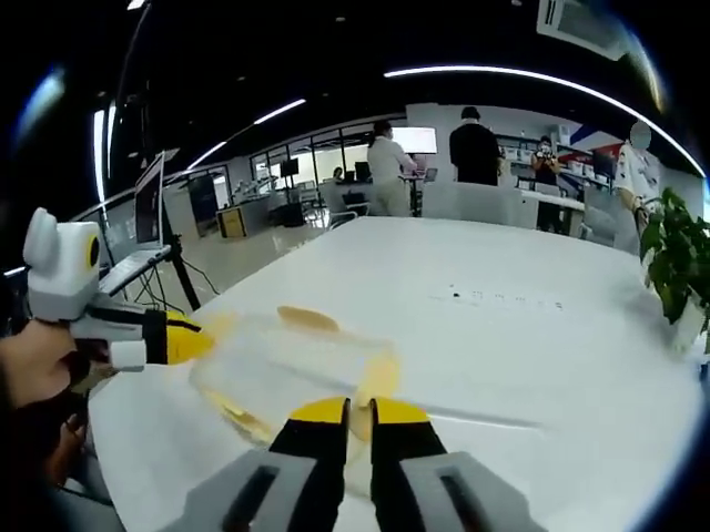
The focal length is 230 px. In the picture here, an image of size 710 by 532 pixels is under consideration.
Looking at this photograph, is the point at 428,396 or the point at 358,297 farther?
the point at 358,297

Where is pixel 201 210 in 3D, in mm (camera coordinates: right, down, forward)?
(-3675, -1768, 4419)

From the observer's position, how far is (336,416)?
0.286 ft

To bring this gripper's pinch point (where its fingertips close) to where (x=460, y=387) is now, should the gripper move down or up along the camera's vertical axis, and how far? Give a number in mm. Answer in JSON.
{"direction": "down", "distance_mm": 59}

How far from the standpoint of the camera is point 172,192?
3899mm

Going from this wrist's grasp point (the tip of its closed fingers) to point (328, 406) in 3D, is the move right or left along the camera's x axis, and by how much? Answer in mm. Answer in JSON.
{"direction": "left", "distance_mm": 24}

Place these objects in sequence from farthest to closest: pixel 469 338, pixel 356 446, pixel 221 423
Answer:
pixel 469 338 > pixel 221 423 > pixel 356 446

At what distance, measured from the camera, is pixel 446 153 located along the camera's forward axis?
3.384 m

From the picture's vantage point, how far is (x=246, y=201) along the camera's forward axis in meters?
4.109

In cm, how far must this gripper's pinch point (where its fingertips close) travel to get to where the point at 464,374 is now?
16.5

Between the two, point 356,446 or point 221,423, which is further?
point 221,423

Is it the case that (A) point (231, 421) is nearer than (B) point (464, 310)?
Yes

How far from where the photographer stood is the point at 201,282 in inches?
91.90

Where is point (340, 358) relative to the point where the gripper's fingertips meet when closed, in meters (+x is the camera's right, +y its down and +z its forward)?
(-0.031, 0.032, 0.135)

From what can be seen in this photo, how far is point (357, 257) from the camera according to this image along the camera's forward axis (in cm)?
60.3

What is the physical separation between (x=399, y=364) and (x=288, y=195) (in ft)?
15.390

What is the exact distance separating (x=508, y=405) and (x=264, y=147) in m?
6.065

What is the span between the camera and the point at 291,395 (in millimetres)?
214

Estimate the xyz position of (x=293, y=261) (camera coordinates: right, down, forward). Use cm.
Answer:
(-17.8, -6.6, 63.9)

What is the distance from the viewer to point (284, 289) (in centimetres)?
48.3

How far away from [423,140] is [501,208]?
1929mm

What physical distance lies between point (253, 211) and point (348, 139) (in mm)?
2415

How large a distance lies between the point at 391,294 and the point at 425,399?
0.749 feet

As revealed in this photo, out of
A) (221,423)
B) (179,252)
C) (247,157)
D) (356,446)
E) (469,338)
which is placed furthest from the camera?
(247,157)

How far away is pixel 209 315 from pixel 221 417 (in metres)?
0.277

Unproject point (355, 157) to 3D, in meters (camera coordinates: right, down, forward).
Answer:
(-0.021, -2.548, 4.188)

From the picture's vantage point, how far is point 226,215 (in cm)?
397.9
